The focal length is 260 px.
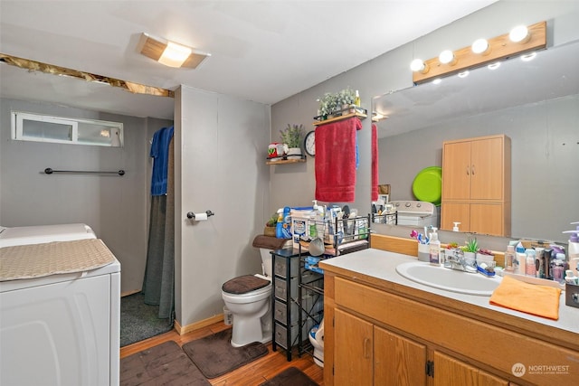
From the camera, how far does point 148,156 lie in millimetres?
3348

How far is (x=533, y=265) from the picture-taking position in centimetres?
116

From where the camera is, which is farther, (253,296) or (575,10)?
(253,296)

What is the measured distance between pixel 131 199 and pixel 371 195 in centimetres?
288

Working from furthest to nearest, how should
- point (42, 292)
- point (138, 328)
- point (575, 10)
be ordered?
point (138, 328)
point (575, 10)
point (42, 292)

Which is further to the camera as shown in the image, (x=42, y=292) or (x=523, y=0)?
(x=523, y=0)

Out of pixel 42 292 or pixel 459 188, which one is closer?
pixel 42 292

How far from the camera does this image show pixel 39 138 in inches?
108

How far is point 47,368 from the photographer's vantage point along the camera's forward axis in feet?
3.14

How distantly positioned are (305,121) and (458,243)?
1618 millimetres

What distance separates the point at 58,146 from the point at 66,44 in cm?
157

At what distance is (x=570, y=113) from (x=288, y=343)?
6.88 feet

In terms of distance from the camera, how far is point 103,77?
2.23 metres

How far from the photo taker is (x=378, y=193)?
1889 millimetres

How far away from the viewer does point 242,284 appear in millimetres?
2191

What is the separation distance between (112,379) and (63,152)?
2757 millimetres

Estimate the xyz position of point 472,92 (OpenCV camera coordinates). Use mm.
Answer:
(1011, -554, 1446)

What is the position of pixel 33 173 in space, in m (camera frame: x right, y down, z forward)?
(-2.63, -0.20, 2.69)

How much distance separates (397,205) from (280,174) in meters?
1.37

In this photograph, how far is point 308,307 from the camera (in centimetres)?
206

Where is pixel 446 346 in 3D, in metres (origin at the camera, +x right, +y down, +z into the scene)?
(0.60, 0.59, 1.00)

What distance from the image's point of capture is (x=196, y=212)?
8.13 ft

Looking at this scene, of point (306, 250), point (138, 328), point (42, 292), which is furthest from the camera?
point (138, 328)
